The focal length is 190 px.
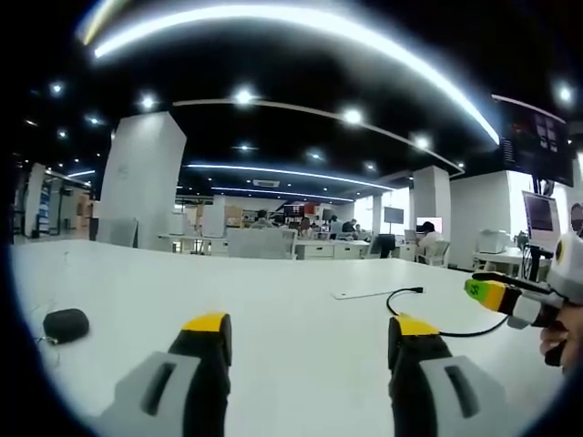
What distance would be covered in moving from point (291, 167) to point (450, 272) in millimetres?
5040

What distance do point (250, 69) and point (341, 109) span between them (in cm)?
156.9

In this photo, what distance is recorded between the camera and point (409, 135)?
10.029 feet

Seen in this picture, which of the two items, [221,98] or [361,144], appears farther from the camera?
[361,144]

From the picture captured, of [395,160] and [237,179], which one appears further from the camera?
[237,179]

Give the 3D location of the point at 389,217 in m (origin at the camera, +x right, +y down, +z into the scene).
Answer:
(1.870, -0.160, 4.044)

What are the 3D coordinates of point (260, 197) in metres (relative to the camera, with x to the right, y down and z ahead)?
(-1.359, -0.801, 5.535)

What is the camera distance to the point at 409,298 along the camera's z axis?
45.7cm

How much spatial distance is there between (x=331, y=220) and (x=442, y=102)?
160.98 inches

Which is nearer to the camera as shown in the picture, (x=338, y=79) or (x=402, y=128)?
(x=338, y=79)

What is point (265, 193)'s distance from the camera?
548.9cm

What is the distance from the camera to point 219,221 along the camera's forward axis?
2186mm

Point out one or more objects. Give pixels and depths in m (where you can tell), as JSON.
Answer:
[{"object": "flat white strip", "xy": [369, 294], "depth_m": 0.501}, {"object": "broad white desk", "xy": [273, 300], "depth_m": 0.445}, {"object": "thin black data cable", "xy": [462, 335]}]

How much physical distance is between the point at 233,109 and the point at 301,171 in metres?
2.810

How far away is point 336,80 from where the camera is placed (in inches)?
80.06

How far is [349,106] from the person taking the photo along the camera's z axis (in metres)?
2.596

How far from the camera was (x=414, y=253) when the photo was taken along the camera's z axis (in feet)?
9.955

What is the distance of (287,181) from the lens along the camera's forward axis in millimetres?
5439
